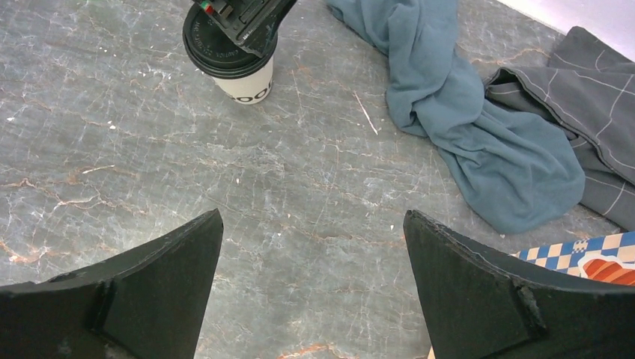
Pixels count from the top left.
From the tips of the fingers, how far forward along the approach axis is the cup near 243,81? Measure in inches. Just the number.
7.9
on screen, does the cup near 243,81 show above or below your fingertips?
above
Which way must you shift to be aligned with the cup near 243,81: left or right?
left
